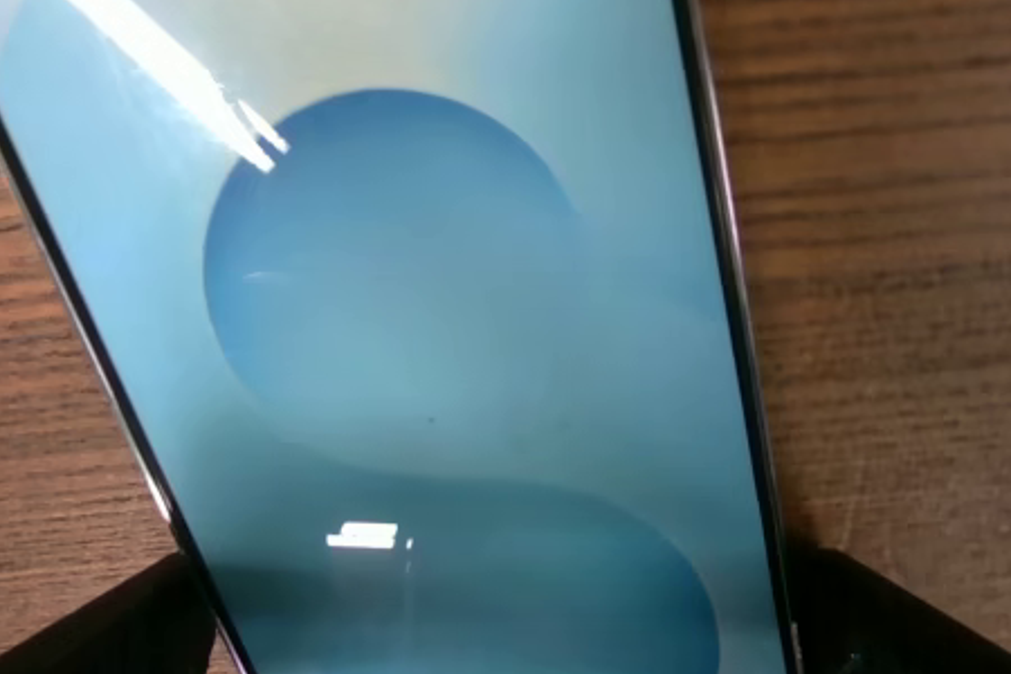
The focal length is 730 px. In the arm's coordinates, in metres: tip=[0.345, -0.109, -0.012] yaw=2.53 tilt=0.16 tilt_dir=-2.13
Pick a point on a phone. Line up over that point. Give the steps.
Phone: pixel (356, 138)
Going straight down, the gripper lands at: (507, 589)
Gap right in the picture ~ -0.015 m
Gap up in the picture ~ 0.057 m
Picture right, in the arm's axes = (cos(yaw), sin(yaw)) = (cos(2.53), sin(2.53)) = (-0.819, 0.574)
Picture up, in the arm's axes = (-sin(yaw), cos(yaw)) = (-0.574, -0.819)
Move = gap right * picture right + gap up * picture up = -0.015 * (-0.819, 0.574) + 0.057 * (-0.574, -0.819) = (-0.020, -0.055) m
Target = tip + move = (0.345, -0.109) + (-0.020, -0.055) = (0.325, -0.164) m
Distance to move = sqrt((-0.020)**2 + (-0.055)**2) = 0.059 m
Already lined up (within 0.02 m)? 0.059 >= 0.02, so no
